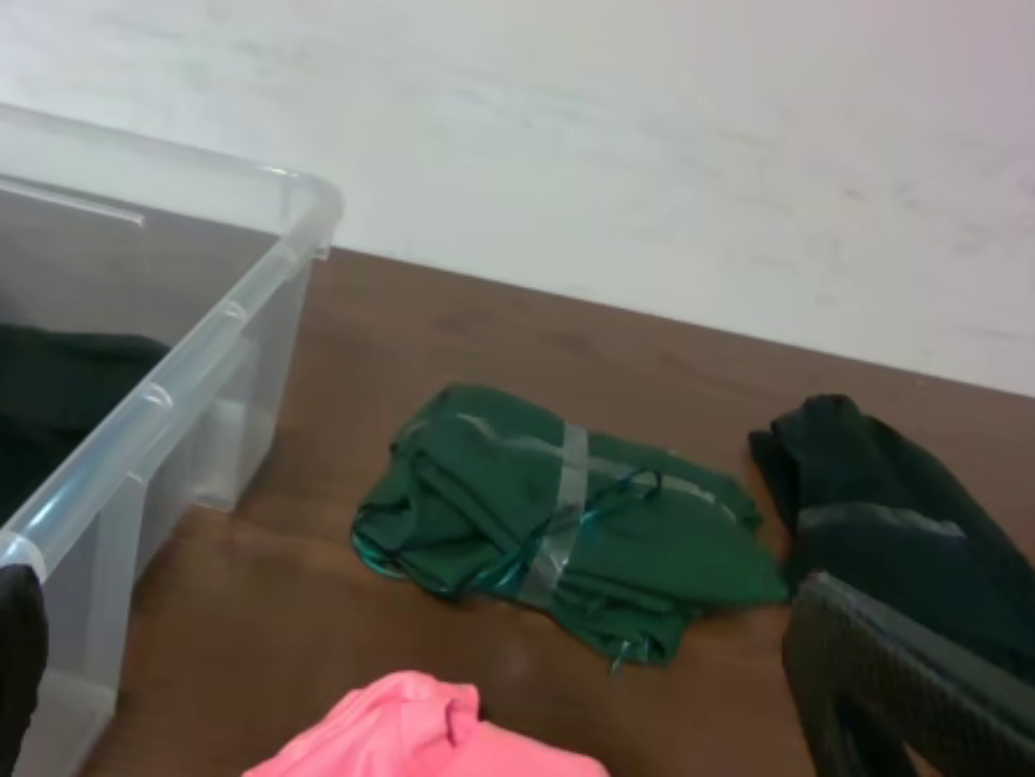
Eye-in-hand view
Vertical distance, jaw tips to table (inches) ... 7
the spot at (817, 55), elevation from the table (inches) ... 9
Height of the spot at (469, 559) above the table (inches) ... 1
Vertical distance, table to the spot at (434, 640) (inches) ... 0
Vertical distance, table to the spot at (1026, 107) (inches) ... 8
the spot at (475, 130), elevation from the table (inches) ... 5
